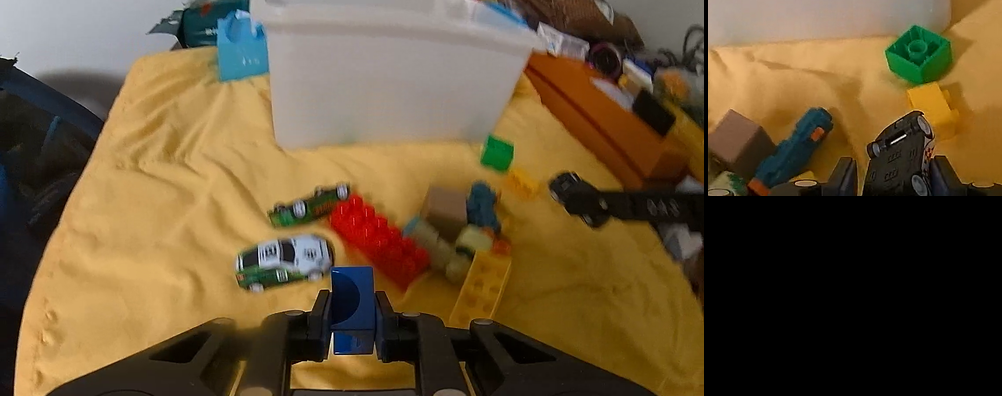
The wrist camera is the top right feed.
Question: Please compare the black toy car @ 900,142 and the teal toy @ 794,148 and say which is nearer to the camera. Reply in plain English.
Answer: The black toy car, it seems.

Question: How wide is the green block @ 918,53, for grasping purposes? Reply in plain English.
Answer: 40 mm

Question: The brown cube @ 737,142 from the black toy car @ 900,142, distance? Reply in plain English.
Answer: About 123 mm.

Question: Do you think the brown cube @ 737,142 or the green block @ 918,53 is closer to the camera? Reply in plain English.
Answer: The brown cube, by the look of it.

